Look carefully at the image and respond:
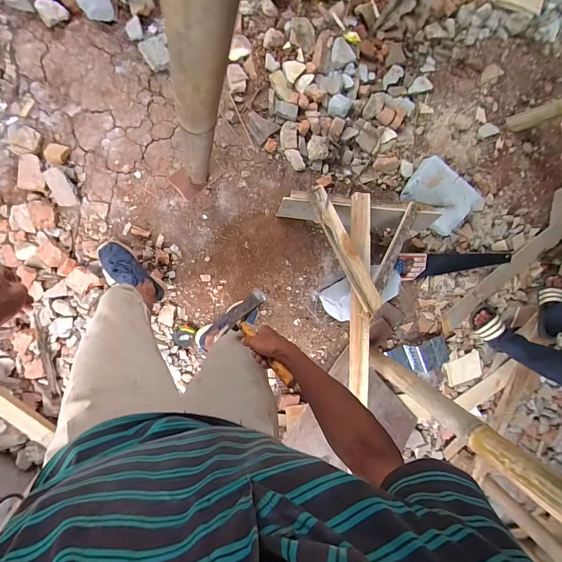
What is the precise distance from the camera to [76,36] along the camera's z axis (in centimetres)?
108.5

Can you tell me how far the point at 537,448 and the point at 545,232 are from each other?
1.103m

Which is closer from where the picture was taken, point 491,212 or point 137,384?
point 137,384

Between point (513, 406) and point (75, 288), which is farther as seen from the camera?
point (513, 406)

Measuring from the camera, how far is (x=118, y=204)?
3.957ft

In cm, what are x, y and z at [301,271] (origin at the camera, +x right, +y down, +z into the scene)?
(8.3, -3.8, 128.6)

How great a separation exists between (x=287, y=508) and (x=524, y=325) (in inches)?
65.11

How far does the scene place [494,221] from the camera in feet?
4.529

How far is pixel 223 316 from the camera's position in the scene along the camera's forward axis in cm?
130.3

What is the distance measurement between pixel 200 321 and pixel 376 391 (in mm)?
806

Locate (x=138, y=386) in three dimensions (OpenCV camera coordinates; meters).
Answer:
(-0.248, 0.183, 0.557)

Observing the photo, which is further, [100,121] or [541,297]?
[541,297]

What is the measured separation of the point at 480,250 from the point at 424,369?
0.573m

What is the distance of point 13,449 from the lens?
1223mm

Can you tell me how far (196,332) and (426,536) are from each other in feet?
3.868

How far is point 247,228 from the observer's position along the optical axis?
1253mm

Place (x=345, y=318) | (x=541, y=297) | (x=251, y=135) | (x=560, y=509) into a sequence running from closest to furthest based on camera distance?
(x=560, y=509), (x=345, y=318), (x=251, y=135), (x=541, y=297)

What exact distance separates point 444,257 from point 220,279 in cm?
94.7

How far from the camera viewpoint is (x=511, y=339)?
1379 mm

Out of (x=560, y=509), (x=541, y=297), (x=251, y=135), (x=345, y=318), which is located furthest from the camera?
(x=541, y=297)

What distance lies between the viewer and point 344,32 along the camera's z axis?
4.058ft

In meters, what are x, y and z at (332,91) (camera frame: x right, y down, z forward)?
(0.206, -0.758, 1.278)

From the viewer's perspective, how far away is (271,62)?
1.211 meters
